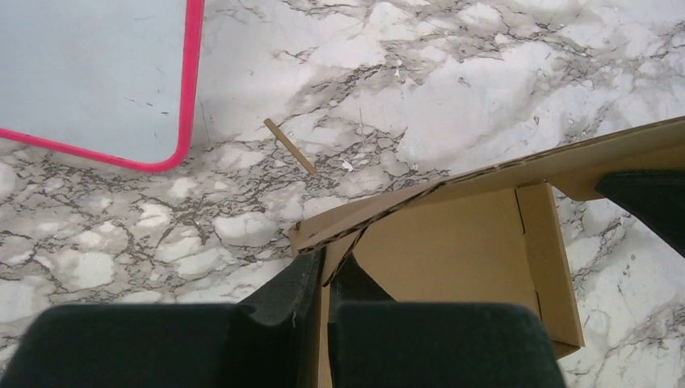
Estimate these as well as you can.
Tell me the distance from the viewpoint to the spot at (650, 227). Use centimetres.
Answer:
~21.1 cm
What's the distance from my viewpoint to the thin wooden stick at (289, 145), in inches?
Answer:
~9.6 in
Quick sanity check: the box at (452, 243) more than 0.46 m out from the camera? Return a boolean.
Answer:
False
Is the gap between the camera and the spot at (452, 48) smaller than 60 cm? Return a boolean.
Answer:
True
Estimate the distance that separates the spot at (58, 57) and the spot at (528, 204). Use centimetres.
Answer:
~30.5 cm
